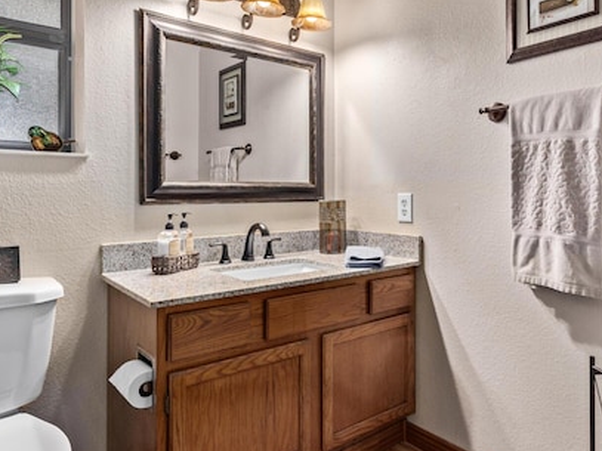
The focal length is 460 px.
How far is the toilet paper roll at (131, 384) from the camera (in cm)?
140.0
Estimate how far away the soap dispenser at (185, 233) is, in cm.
187.3
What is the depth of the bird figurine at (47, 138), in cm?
169.7
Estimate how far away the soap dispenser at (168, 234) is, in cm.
178.6
